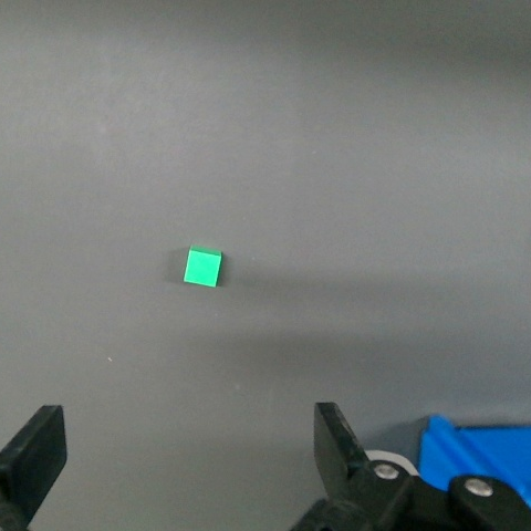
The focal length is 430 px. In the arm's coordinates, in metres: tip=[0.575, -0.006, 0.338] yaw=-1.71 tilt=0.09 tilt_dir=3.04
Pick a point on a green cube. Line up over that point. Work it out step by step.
Green cube: pixel (204, 260)
Where the gripper would land: (207, 277)
Gap right in the image ≈ -0.004 m
Gap up in the image ≈ 0.019 m
Image right, in the arm's axes = (cos(yaw), sin(yaw)) = (cos(-1.71), sin(-1.71)) = (-0.139, -0.990)
Image up, in the arm's axes = (-sin(yaw), cos(yaw)) = (0.990, -0.139)
Move = gap right · image right + gap up · image up = -0.004 · (-0.139, -0.990) + 0.019 · (0.990, -0.139) = (0.019, 0.001) m
Target = tip + move = (0.575, -0.006) + (0.019, 0.001) = (0.594, -0.005) m
Length of the move = √(0.019² + 0.001²) = 0.019 m
Lined up before the move (within 0.02 m)? 0.019 < 0.02, so yes
